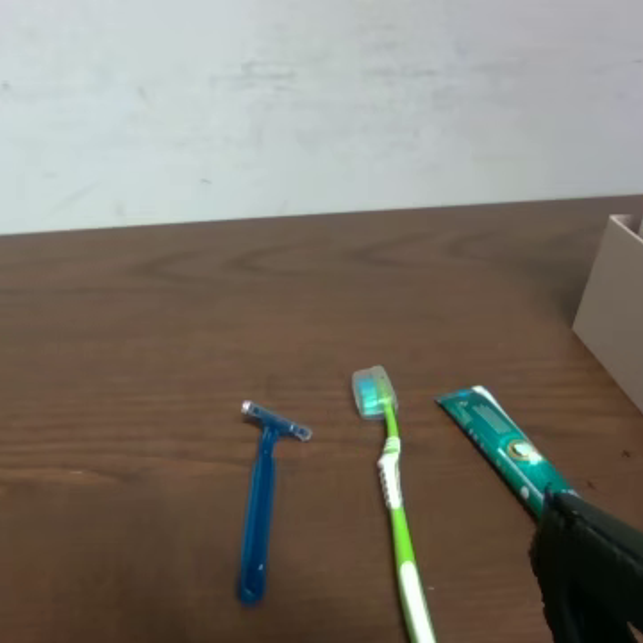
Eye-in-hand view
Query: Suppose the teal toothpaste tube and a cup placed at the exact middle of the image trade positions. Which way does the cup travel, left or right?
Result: right
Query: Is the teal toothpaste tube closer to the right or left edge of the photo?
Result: right
